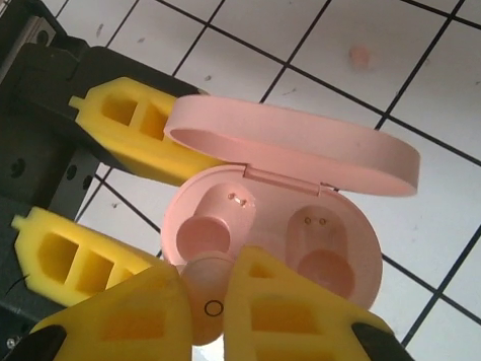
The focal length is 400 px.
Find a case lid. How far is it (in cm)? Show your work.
Position in the image: (301, 145)
Edge pixels: (170, 115), (417, 173)
Apparent size = sqrt((417 - 170)**2 + (173 - 115)**2) = 254 px
Actual size ~ 5.5 cm
Distance = focal length * actual size / apparent size = 400 * 5.5 / 254 = 8.7 cm
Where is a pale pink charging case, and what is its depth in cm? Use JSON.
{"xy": [273, 201], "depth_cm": 11.0}
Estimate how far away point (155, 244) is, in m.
0.386
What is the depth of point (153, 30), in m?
0.449
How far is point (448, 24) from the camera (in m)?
0.335
